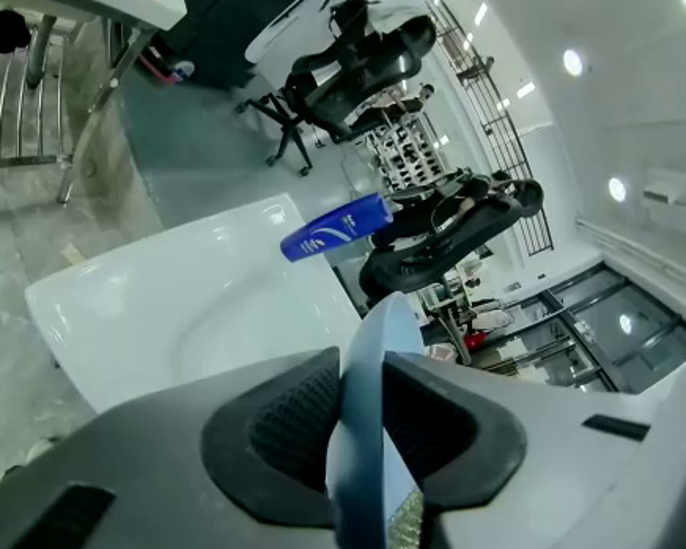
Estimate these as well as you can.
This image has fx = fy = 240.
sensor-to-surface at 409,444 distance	8.4 cm
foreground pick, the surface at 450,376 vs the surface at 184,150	The surface at 450,376
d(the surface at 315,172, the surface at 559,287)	632.0 cm
